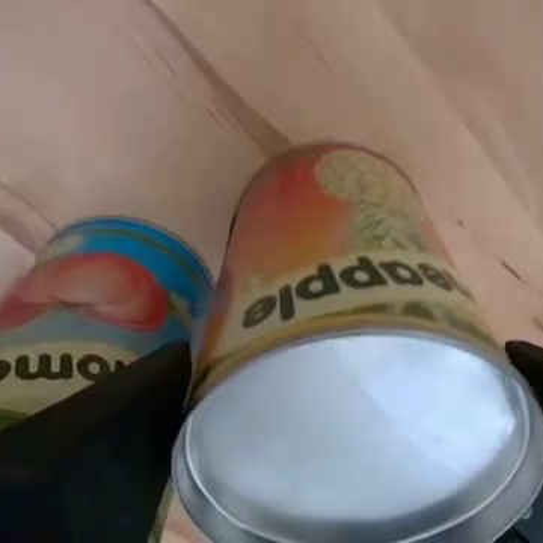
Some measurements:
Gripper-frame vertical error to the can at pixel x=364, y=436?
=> 0.4 cm down.
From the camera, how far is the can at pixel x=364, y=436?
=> 8.9 cm.
